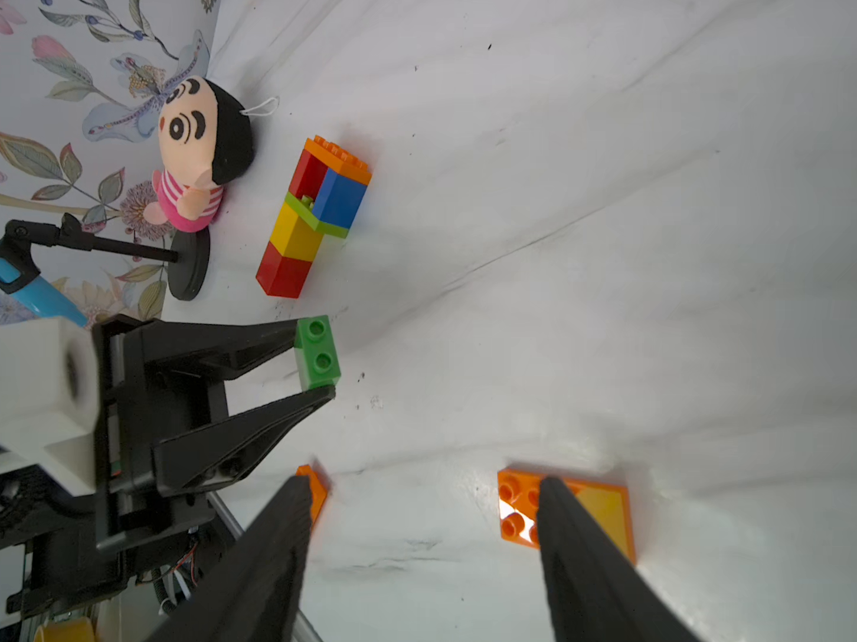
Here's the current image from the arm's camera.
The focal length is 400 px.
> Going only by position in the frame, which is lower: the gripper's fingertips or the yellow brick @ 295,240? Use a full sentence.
The gripper's fingertips are lower in the frame.
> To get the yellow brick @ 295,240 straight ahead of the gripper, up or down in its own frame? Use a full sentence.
In the end effector's frame, the vertical direction toward the yellow brick @ 295,240 is down.
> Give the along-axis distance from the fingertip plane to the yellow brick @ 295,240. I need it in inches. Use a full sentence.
Along the gripper's pointing direction, the yellow brick @ 295,240 lies ahead of the fingertips by 10.4 in.
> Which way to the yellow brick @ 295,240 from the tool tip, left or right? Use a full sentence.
From the hand's current position, the yellow brick @ 295,240 is to the left.
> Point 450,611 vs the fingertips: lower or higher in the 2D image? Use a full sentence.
Point 450,611 is lower in the 2D image.
